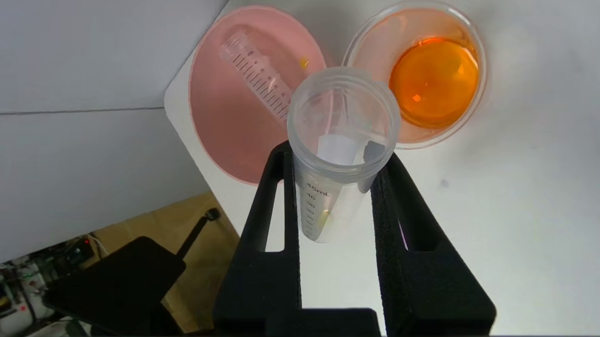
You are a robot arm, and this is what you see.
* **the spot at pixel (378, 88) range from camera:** 3.9 inches
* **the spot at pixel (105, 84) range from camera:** 14.2 inches
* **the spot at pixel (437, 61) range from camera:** 10.2 inches
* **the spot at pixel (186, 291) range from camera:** 71.8 inches
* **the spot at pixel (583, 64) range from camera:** 8.6 inches
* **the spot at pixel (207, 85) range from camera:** 12.5 inches
